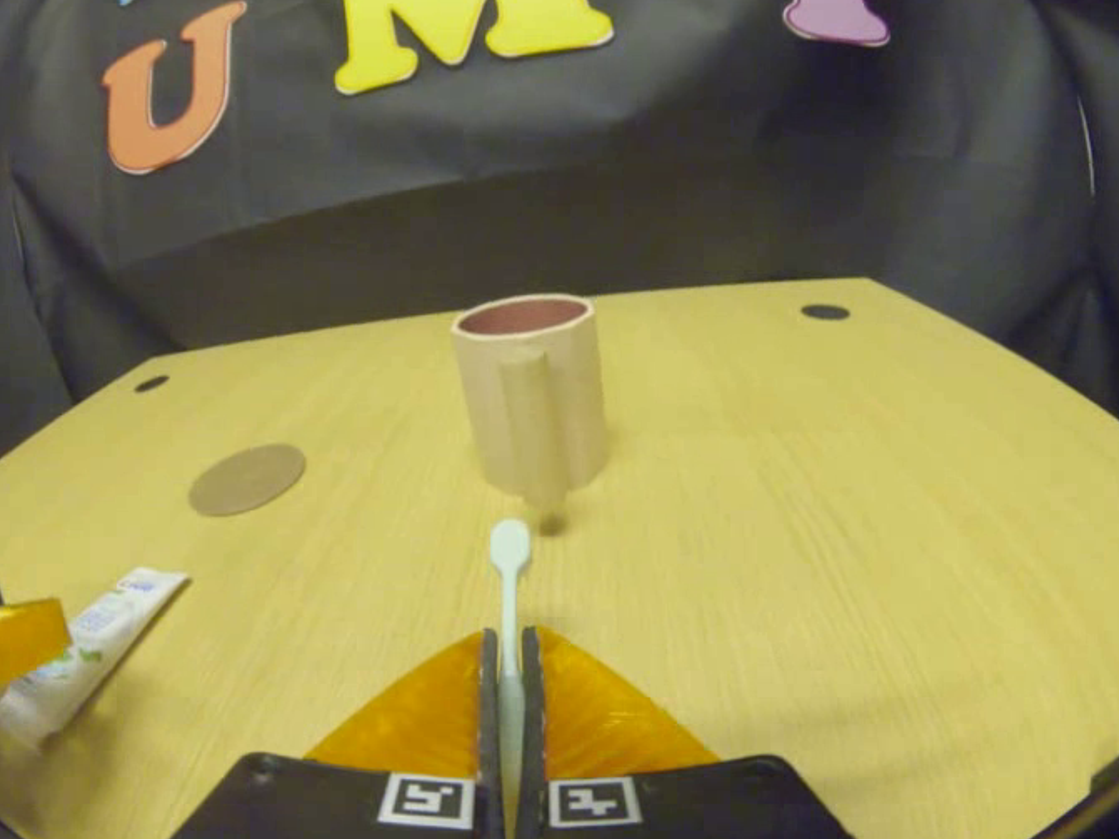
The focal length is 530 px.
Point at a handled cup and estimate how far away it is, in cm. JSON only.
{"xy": [532, 392], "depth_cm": 24.1}
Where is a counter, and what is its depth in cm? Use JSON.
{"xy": [866, 539], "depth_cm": 21.5}
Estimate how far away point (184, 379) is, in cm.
61.3
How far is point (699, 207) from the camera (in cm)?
58.1
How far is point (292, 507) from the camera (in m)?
0.31
